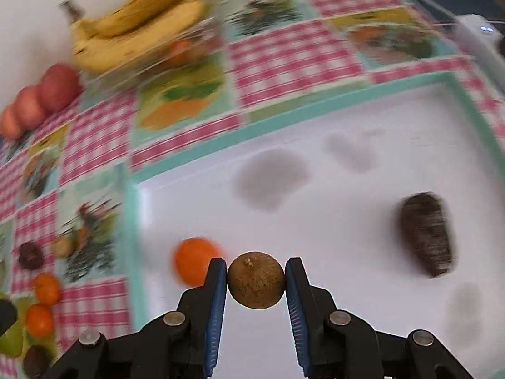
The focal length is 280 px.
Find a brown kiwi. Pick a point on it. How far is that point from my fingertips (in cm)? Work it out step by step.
Where the fingertips would meet: at (255, 271), depth ≈ 12.9 cm
Brown kiwi: at (254, 276), depth ≈ 11.1 cm
Ahead = object depth - fingertip depth = 11.1 - 12.9 = -1.8 cm
Right of the fingertips ≈ 0.0 cm
Down from the fingertips ≈ -0.3 cm
Distance = √(ahead² + right² + down²) = √((-1.8)² + 0.0² + (-0.3)²) = 1.8 cm
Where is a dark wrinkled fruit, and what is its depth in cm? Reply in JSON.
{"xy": [424, 223], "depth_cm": 14.3}
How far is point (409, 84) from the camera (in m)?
0.188
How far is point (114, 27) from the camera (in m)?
0.265
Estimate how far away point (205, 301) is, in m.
0.085
